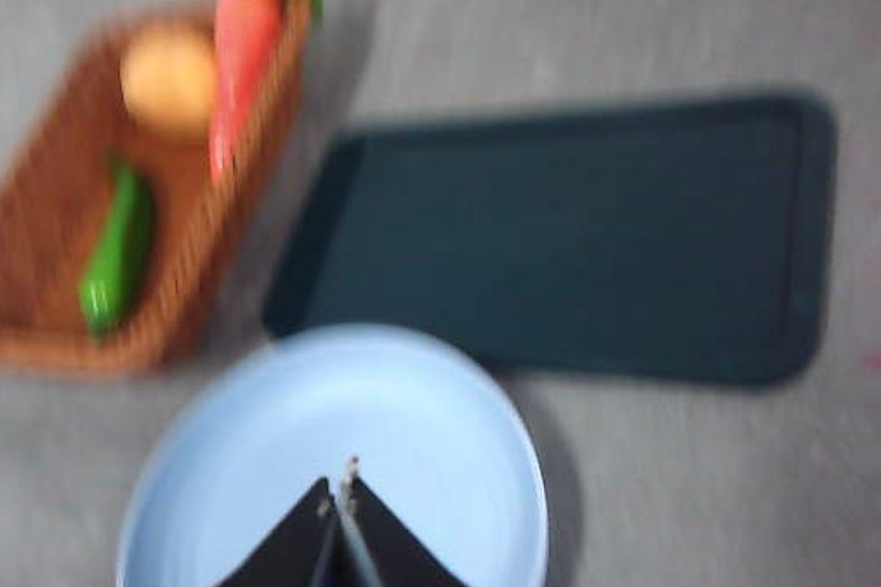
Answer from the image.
Q1. How much reach is still needed along the approach axis to get level with the plate at (388, 396)?
A) 1.075m
B) 0.243m
C) 0.511m
D) 0.115m
A1. B

Q2. How far is the wicker basket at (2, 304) in front of your fingers, counting only the direction they point?
A) 0.354m
B) 0.252m
A2. A

Q3. Distance of the long glossy green pepper at (113, 270) from the lens?
A) 0.295m
B) 0.706m
C) 0.456m
D) 1.092m
A3. C

Q4. How far left or right should I steer the arm to line up with the plate at (388, 396)?
A) 0.024m right
B) 0.024m left
A4. A

Q5. How far does the long glossy green pepper at (113, 270) sit to either side of the jaws?
A) 0.131m left
B) 0.131m right
A5. A

